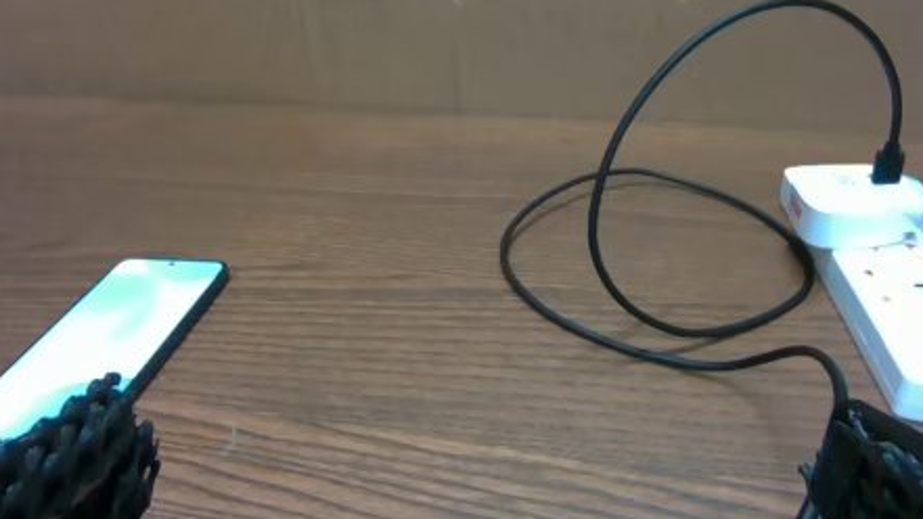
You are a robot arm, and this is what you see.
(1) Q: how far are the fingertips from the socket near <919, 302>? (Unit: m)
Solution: approximately 0.325 metres
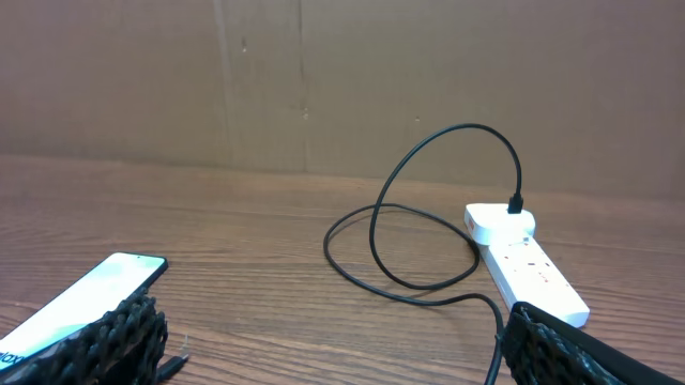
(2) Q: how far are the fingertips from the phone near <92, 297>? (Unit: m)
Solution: approximately 0.361 metres
